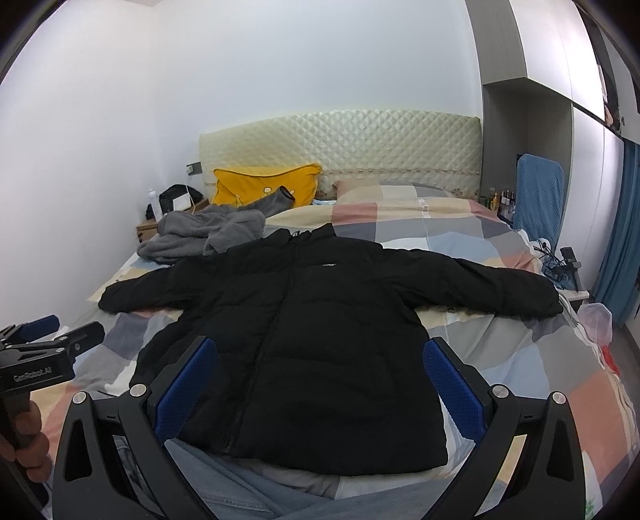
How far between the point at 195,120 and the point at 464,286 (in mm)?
1774

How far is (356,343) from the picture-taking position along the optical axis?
40.0cm

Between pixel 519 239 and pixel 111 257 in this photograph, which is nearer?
pixel 519 239

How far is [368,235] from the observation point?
2.781 ft

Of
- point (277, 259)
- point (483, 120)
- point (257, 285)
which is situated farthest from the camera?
point (483, 120)

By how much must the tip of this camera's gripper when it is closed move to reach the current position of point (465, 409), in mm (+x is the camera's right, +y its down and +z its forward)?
(53, 15, -63)

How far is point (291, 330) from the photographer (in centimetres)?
41.5

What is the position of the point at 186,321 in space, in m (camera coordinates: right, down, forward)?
(-0.301, 0.123, 0.499)

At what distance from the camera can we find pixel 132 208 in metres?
1.294

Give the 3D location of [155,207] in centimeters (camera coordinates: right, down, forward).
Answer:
(-102.6, -37.9, 128.5)

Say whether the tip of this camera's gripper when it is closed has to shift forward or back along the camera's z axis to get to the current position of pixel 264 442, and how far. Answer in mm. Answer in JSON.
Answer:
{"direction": "forward", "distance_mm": 105}

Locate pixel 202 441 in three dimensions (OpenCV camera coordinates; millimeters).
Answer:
(-152, 230, 239)

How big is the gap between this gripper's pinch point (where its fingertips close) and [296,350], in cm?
26.0

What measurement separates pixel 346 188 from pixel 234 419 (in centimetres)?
115.2

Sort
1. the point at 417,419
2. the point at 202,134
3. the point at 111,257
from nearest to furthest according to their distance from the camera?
the point at 417,419, the point at 111,257, the point at 202,134

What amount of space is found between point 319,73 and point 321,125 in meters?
0.345

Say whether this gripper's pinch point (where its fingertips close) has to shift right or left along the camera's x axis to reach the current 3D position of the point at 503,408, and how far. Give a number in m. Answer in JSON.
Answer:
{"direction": "right", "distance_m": 0.059}

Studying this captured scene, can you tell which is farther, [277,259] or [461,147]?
[461,147]

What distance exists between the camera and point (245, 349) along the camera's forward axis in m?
0.376

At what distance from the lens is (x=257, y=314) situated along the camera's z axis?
18.84 inches

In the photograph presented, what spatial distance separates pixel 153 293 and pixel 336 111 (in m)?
1.225

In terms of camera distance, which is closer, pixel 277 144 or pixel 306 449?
pixel 306 449

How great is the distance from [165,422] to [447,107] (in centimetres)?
161.4

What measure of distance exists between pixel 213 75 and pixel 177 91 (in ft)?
1.069

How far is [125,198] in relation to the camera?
122.4cm

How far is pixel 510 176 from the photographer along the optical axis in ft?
3.647

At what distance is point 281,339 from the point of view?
0.391 metres
